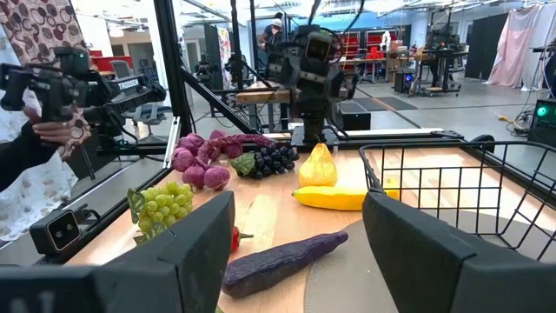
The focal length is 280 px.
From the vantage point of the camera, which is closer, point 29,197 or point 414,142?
point 414,142

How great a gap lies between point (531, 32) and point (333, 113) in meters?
6.089

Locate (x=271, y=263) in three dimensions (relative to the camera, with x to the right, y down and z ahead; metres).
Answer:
(-0.006, 0.118, 0.312)

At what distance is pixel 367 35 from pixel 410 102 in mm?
1539

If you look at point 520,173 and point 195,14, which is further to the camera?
point 195,14

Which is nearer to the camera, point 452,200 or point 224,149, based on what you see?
point 452,200

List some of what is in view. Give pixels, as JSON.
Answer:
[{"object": "person", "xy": [35, 130]}]

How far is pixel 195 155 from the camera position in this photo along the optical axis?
661mm

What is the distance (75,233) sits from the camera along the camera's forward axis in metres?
0.420

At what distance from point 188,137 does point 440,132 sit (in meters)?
0.680

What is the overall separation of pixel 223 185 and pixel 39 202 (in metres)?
3.499

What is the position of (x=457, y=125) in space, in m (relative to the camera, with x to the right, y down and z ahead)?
(2.375, -0.417, 3.686)

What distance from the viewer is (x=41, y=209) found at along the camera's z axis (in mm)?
3032

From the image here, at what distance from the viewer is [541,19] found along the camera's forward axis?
4582mm

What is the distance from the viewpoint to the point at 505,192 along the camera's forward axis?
1.600 ft

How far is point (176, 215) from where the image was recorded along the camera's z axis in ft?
1.524

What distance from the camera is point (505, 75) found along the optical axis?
5.208 m

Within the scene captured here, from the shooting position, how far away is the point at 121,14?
4.102 m
